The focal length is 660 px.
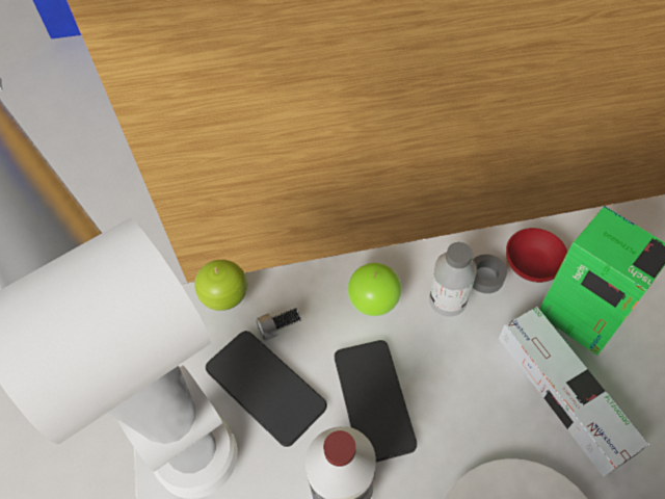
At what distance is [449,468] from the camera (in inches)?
29.31

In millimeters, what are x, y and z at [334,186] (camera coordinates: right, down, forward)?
(4, -127, 1332)

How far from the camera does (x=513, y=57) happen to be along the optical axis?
1131 millimetres

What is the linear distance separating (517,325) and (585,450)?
162mm

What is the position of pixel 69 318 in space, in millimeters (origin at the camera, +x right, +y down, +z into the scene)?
(-103, 27, 265)

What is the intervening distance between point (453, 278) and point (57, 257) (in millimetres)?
552

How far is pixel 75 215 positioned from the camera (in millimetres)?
331

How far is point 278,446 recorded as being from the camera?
0.77 metres

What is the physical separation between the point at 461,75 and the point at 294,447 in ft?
2.33

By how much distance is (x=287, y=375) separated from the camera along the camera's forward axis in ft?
2.64

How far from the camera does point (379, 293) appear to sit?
2.644 ft

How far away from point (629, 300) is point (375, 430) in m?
0.32

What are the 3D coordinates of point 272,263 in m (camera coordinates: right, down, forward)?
(-0.137, 0.032, 1.523)

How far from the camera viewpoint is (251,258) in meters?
1.49

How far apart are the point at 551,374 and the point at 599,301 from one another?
0.335 ft

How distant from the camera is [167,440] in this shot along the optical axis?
585 mm

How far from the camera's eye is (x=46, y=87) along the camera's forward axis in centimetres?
215.8

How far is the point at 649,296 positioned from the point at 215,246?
886 mm
